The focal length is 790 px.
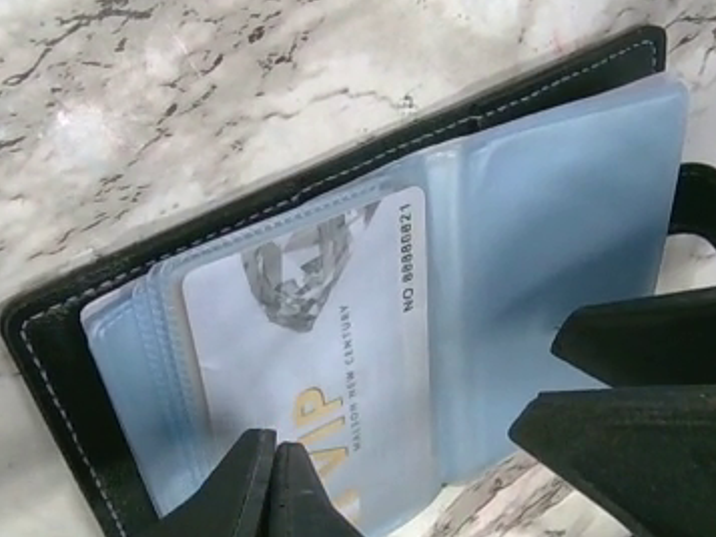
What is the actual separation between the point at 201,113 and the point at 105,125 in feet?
0.056

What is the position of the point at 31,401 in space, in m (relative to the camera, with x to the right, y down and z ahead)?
(-0.059, 0.024, 0.136)

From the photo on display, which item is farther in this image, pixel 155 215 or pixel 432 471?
pixel 432 471

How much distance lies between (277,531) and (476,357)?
0.107 m

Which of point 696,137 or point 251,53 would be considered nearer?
point 251,53

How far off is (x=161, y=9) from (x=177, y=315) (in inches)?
2.01

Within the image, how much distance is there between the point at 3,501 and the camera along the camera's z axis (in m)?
0.140

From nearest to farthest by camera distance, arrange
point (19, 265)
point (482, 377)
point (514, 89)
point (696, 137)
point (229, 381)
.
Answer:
point (19, 265), point (229, 381), point (514, 89), point (482, 377), point (696, 137)

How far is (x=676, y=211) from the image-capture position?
217 millimetres

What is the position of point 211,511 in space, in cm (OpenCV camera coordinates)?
(-1.9, 3.2, 9.8)

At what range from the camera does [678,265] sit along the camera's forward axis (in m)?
0.246

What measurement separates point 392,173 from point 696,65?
100 millimetres

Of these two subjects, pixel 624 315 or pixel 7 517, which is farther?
pixel 624 315

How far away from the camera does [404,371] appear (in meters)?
0.180

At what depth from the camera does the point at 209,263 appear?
5.54 inches

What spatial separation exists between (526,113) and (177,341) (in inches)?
3.55

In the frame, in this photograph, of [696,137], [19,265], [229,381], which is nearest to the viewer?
[19,265]

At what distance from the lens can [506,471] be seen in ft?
0.773

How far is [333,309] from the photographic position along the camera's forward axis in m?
0.161

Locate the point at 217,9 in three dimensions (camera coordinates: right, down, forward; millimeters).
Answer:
(-23, -42, 132)

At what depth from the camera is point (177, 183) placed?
139mm

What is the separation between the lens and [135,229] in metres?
0.137

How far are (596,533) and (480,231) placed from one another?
0.545ft
